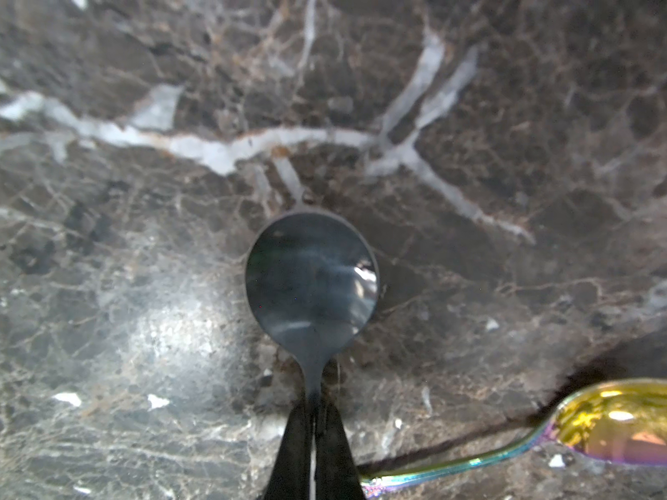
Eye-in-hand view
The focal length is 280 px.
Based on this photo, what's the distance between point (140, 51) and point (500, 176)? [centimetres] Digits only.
9.3
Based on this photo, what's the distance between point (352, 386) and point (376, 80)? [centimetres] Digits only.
8.4
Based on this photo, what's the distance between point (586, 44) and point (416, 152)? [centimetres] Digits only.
4.4
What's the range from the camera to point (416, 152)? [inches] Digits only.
2.9
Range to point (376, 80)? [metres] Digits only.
0.069
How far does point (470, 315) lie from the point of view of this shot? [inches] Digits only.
3.6
